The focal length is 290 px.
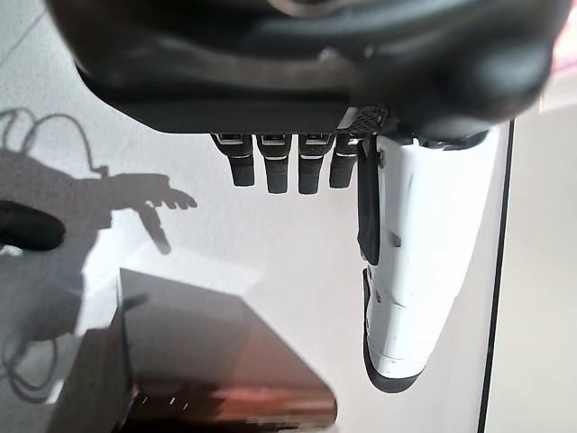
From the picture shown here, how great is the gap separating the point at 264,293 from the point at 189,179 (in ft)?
1.158

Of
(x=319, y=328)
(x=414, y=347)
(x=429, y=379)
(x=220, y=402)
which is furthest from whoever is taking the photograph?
(x=429, y=379)

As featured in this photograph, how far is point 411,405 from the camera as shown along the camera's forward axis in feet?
3.898

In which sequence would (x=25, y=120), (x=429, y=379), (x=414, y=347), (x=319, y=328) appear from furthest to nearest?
(x=429, y=379) > (x=319, y=328) > (x=25, y=120) > (x=414, y=347)

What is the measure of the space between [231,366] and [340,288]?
61.4cm

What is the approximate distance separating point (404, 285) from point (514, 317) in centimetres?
196.6

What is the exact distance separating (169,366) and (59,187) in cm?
42.6

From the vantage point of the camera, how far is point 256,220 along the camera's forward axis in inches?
30.60

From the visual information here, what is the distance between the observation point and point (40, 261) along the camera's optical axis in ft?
1.754

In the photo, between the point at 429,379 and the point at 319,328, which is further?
the point at 429,379

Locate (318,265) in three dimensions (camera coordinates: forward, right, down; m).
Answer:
(0.899, 0.079, 0.157)

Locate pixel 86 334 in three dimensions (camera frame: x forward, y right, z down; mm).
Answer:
(576, -400, 232)

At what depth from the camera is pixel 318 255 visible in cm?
89.8

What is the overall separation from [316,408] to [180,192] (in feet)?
1.642

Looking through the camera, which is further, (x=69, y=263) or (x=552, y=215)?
(x=552, y=215)

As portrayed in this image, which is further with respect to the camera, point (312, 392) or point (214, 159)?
point (214, 159)

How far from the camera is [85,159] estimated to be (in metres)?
0.569

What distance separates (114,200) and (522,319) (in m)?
1.918

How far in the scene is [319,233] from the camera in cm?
89.9

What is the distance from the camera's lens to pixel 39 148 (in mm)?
530

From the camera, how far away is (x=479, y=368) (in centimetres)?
155.1

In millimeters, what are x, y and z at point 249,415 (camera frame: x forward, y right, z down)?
(345, -50, 234)

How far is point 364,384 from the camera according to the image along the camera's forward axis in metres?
1.024
